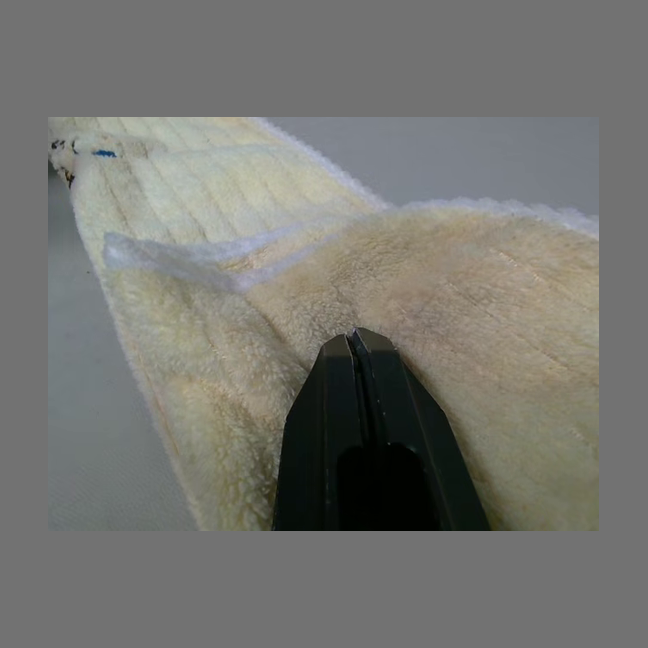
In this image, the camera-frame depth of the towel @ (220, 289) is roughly one hundred seven millimetres.
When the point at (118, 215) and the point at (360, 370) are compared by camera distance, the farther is the point at (118, 215).
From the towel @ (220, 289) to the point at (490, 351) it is seventy-nine millimetres.
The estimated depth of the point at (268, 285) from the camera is one hundred ten millimetres.
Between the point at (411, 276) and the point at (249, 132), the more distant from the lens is the point at (249, 132).
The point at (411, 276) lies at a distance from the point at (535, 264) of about thirty-two millimetres.
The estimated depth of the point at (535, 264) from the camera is eighty-nine millimetres.
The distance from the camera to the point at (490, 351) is eighty-three millimetres.
